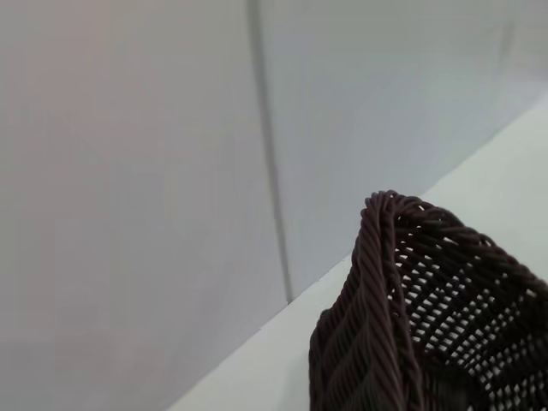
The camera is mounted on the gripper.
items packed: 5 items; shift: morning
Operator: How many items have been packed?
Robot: 5 items
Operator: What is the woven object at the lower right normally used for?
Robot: Holding or storing things
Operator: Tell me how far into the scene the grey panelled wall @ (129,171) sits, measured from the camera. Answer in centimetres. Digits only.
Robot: 34.2
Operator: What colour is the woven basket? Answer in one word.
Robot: Brown
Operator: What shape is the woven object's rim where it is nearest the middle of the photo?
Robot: The rim comes to a rounded corner there.
